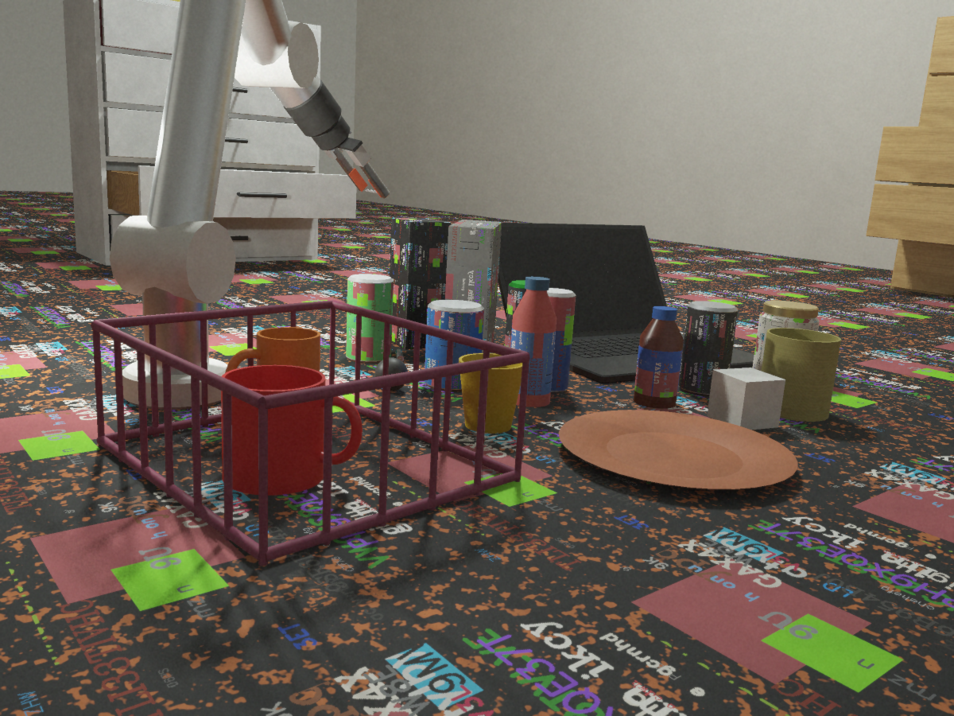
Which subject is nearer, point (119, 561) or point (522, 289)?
point (119, 561)

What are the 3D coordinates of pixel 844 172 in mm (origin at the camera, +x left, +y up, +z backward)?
(-1421, 717, -3151)

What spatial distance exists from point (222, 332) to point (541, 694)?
1.001 metres

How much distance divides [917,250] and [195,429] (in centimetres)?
235.2

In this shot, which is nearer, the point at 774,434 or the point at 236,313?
the point at 236,313

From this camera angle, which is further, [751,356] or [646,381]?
[751,356]

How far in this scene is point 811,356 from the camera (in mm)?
1002

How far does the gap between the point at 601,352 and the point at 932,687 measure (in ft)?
2.709

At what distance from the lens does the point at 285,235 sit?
2.255 metres

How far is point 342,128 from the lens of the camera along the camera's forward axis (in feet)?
4.295

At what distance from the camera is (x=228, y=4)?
92.1 centimetres

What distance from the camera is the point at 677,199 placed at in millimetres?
3766

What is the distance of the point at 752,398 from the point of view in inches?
37.86

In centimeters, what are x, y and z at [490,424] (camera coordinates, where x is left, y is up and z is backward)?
(-1.4, -7.3, -89.8)

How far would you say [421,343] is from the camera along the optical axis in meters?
1.292

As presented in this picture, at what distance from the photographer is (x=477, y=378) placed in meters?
0.882

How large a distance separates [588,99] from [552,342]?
3406mm
